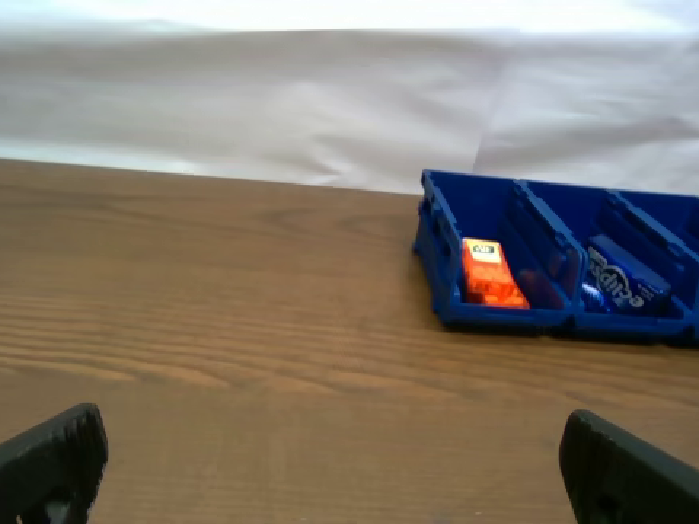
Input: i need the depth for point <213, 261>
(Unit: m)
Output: about 0.441 m
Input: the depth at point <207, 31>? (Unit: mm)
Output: about 512 mm
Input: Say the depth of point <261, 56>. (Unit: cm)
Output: about 52.9 cm
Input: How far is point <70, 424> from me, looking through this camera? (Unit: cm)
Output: about 8.6 cm
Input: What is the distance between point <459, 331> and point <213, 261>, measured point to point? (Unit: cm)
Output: about 23.2 cm
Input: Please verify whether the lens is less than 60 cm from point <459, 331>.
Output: yes
